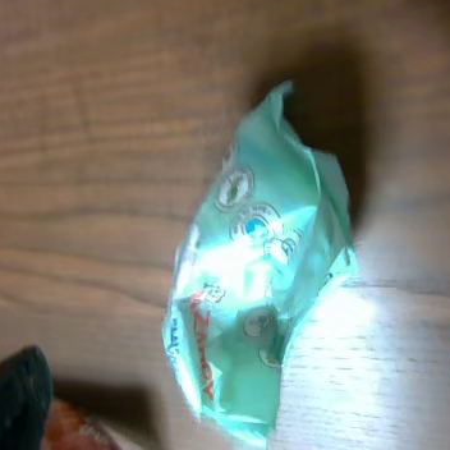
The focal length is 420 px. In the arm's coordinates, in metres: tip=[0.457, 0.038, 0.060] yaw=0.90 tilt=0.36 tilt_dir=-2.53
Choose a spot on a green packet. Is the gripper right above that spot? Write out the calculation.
Green packet: at (266, 246)
Going straight down, the gripper lands at: (267, 319)
Error right in the picture: about -0.001 m
Error up in the picture: about 0.021 m
Picture right, in the arm's axes = (cos(yaw), sin(yaw)) = (cos(0.90), sin(0.90)) = (0.622, 0.783)
Picture up, in the arm's axes = (-sin(yaw), cos(yaw)) = (-0.783, 0.622)
Move = error right * picture right + error up * picture up = -0.001 * (0.622, 0.783) + 0.021 * (-0.783, 0.622) = (-0.017, 0.012) m
Goal = tip + move = (0.457, 0.038) + (-0.017, 0.012) = (0.440, 0.050) m
Length of the move = sqrt((-0.017)^2 + 0.012^2) = 0.021 m
Lined up (within 0.02 m)? 0.021 >= 0.02, so no
